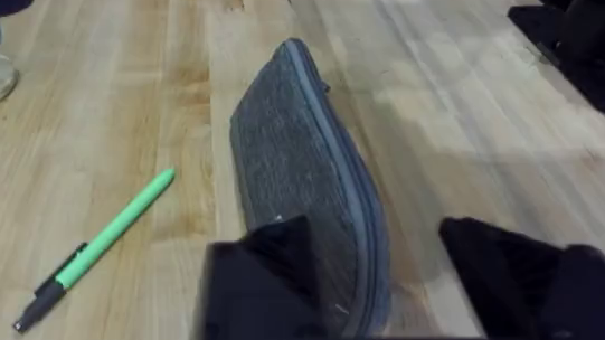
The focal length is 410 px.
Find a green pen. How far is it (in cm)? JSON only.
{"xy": [52, 291], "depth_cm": 24.9}
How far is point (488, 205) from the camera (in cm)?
32.2
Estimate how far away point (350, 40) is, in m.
0.464
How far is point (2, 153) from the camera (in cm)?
32.8
